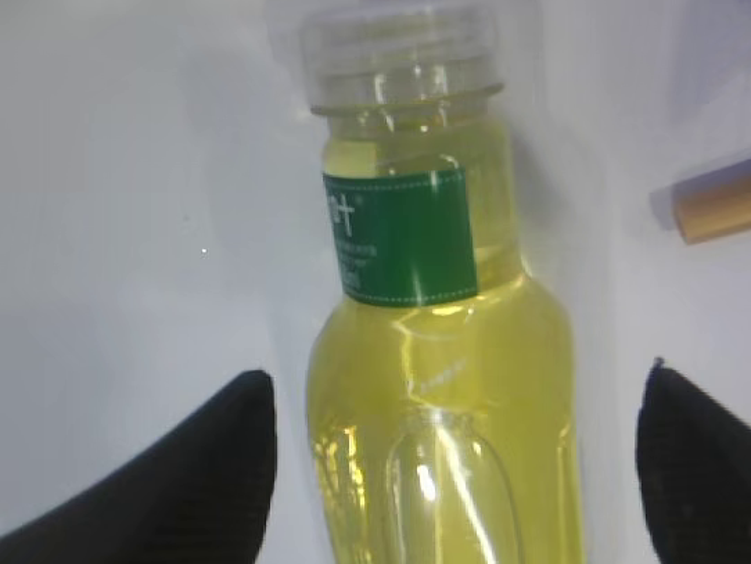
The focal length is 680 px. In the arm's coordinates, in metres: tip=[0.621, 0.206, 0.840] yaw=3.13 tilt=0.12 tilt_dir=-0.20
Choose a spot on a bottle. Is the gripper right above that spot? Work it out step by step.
Bottle: at (437, 385)
Going straight down, the gripper lands at: (465, 374)
Offset right in the picture: about -0.005 m
Offset up in the picture: about -0.002 m
Picture right, in the arm's axes = (cos(yaw), sin(yaw)) = (cos(3.13), sin(3.13)) = (-1.000, 0.012)
Picture up, in the arm's axes = (-sin(yaw), cos(yaw)) = (-0.012, -1.000)
Move = offset right * picture right + offset up * picture up = -0.005 * (-1.000, 0.012) + (-0.002) * (-0.012, -1.000) = (0.005, 0.002) m
New position = tip + move = (0.621, 0.206) + (0.005, 0.002) = (0.626, 0.208) m
Distance to move = sqrt(0.005^2 + 0.002^2) = 0.005 m
Lined up (within 0.02 m)? 0.005 < 0.02, so yes
